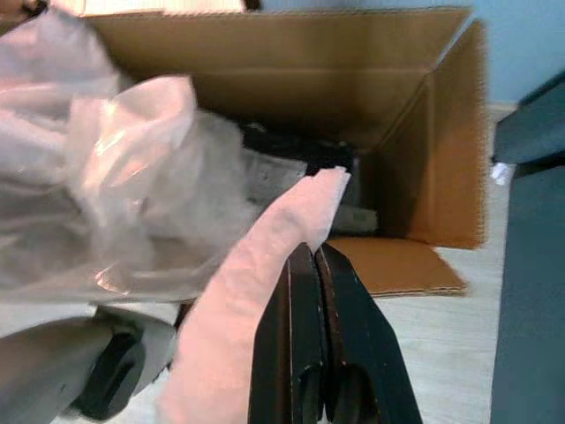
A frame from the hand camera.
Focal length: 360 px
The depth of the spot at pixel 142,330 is 32 centimeters.
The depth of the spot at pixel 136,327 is 31 centimeters.
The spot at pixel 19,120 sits 28 centimeters from the camera.
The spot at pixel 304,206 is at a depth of 12 centimeters.
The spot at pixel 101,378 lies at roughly 30 centimeters from the camera.
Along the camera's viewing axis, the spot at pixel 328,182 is 12 centimeters out.
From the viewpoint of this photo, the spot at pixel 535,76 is 55 centimeters away.
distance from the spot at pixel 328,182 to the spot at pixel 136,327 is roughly 27 centimeters
